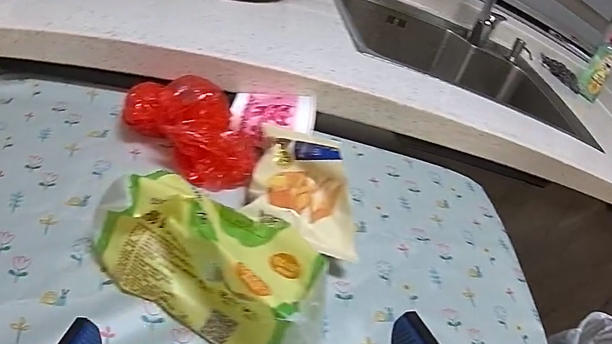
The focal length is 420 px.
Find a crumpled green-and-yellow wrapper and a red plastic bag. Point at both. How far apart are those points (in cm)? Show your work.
Crumpled green-and-yellow wrapper: pixel (215, 271), depth: about 25.0 cm
Red plastic bag: pixel (191, 130), depth: about 35.9 cm
Offset across the image: about 10.6 cm
Depth offset = 35.9 - 25.0 = 10.9 cm
Total distance = sqrt(offset across the image^2 + depth offset^2) = sqrt(10.6^2 + 10.9^2) = 15.2 cm
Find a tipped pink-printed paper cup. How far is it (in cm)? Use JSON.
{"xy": [273, 113], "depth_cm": 42.0}
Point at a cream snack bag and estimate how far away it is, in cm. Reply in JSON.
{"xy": [308, 196], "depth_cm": 35.6}
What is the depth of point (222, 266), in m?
0.24
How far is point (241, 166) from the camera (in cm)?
37.6
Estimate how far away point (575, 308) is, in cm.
83.7
